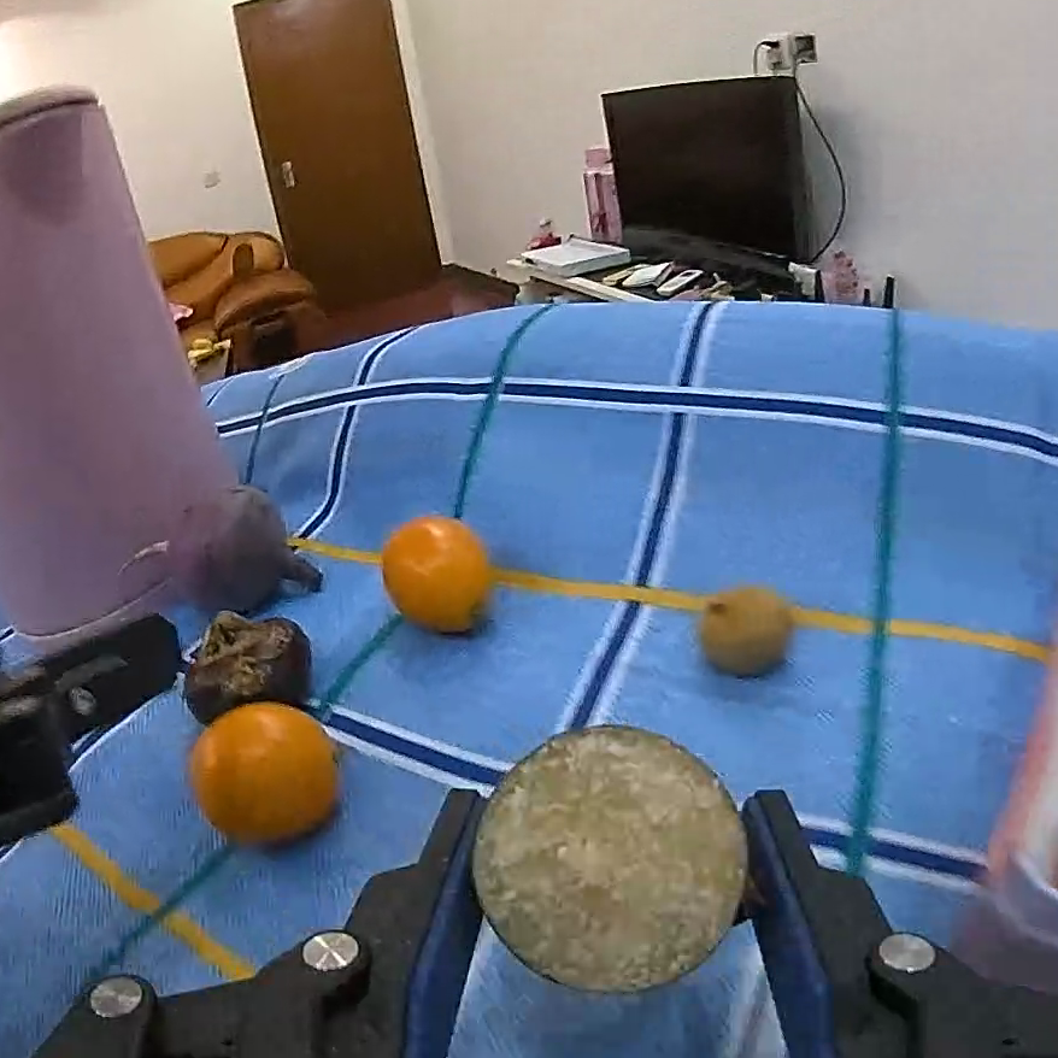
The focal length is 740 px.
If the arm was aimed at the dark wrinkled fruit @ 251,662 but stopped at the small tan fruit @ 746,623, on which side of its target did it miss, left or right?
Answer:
Right.
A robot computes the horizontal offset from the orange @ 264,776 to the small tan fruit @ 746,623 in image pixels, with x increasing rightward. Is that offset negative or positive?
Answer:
Positive.
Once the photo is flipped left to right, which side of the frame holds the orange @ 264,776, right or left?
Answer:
Right.
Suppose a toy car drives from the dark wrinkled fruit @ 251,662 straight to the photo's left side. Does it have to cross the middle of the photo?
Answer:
No.
